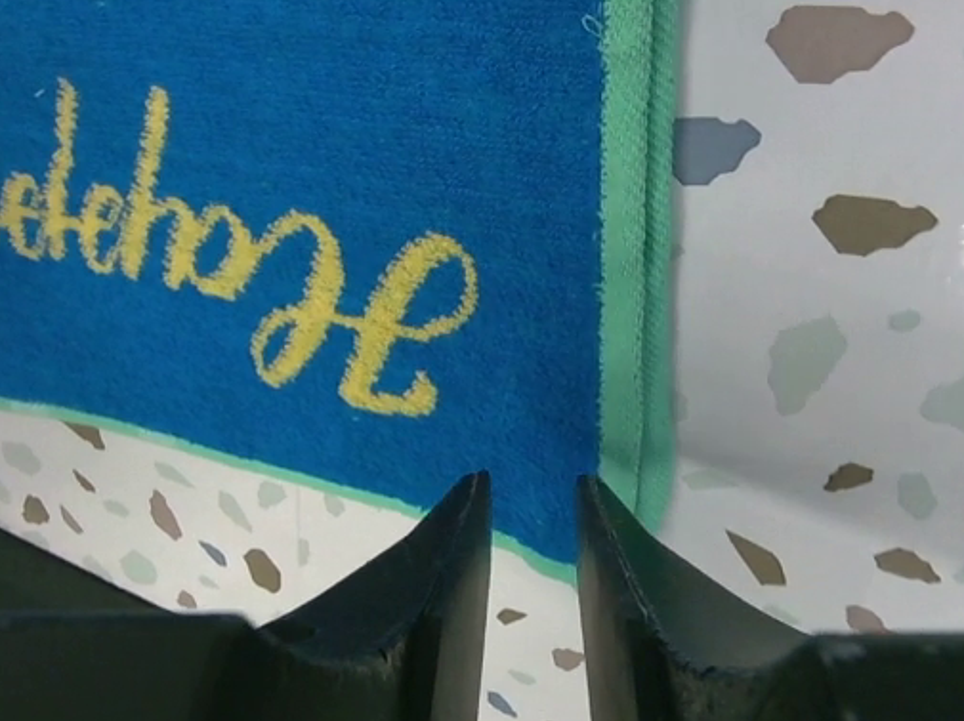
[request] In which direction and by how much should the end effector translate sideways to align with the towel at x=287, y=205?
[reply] Left 0.054 metres
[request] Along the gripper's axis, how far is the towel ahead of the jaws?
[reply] 0.058 metres
